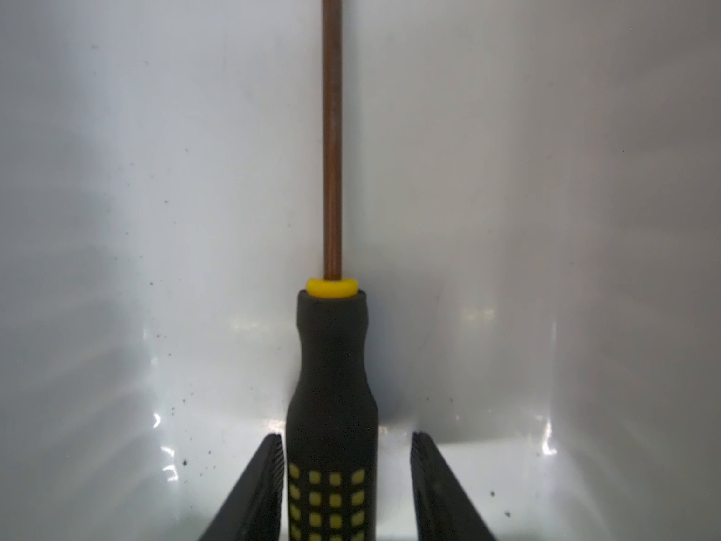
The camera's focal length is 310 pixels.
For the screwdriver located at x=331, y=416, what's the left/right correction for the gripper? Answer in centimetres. 0.6 cm left
